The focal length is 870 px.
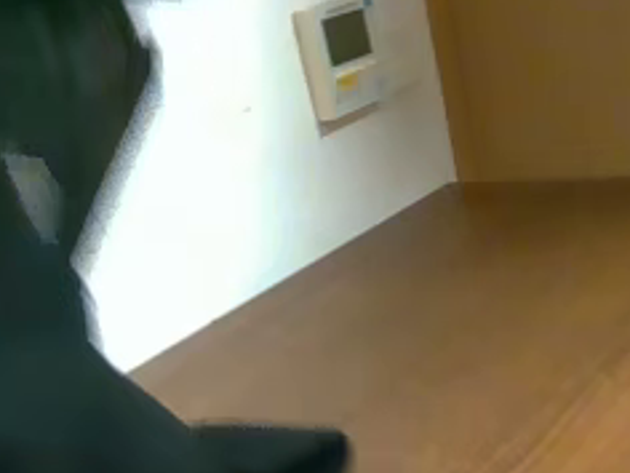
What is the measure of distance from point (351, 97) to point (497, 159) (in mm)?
236

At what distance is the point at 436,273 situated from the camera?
33.17 inches

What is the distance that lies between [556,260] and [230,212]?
1.061 feet

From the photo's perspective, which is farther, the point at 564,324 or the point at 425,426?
the point at 564,324

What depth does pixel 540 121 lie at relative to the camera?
108.1 centimetres

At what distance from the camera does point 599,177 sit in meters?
1.035

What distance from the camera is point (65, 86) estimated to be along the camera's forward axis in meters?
0.217

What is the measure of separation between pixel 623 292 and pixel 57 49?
581 millimetres

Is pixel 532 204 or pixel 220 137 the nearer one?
pixel 220 137

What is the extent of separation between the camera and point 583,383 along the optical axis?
0.568 m

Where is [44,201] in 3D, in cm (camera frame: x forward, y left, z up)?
(24.2, 7.3, 0.9)

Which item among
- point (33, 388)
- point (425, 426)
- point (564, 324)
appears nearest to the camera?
point (33, 388)

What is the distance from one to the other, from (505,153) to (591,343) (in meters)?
0.538

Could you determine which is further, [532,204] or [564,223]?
[532,204]

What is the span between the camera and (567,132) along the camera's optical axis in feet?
3.484

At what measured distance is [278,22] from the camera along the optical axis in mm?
934

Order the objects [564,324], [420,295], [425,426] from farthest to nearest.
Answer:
[420,295] > [564,324] > [425,426]

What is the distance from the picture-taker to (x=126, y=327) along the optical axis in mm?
789

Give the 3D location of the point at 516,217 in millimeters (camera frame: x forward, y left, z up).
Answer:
(955, -224, 20)

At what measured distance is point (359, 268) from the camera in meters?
0.917

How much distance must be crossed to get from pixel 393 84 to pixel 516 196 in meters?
0.203

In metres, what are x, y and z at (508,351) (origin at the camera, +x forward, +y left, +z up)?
(0.641, -0.146, -0.086)

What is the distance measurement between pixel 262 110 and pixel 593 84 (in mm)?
396
